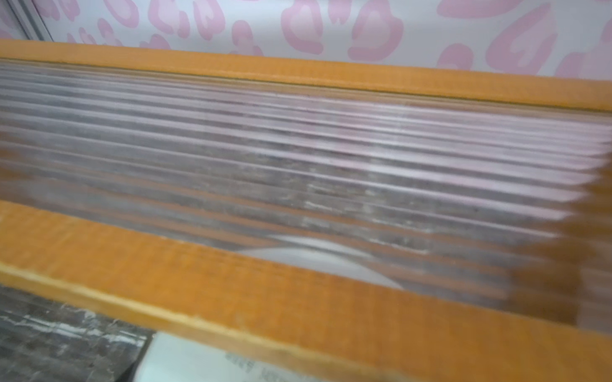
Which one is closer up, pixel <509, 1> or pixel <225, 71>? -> Pixel <225, 71>
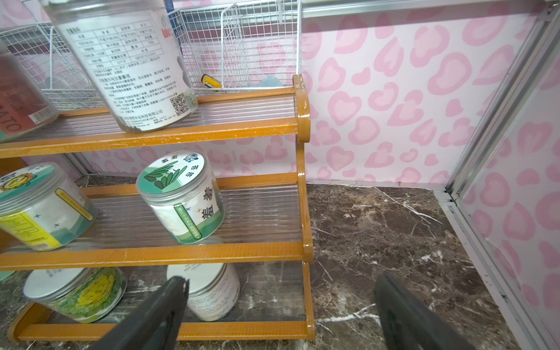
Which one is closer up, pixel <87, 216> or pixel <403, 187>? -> Pixel <87, 216>
